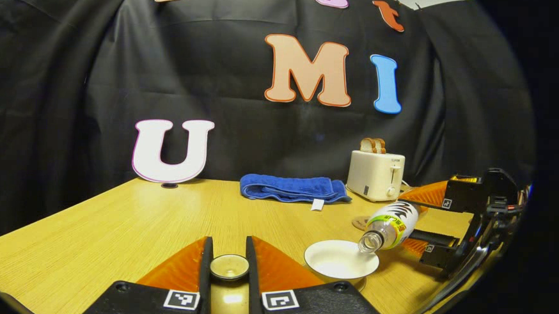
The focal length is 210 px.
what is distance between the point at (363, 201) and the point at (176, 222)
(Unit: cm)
56.6 cm.
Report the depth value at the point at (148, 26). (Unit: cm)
61.7 cm.
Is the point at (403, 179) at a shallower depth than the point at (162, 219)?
Nope.
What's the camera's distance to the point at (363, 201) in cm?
63.8 cm.
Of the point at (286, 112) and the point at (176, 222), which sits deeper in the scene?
The point at (286, 112).
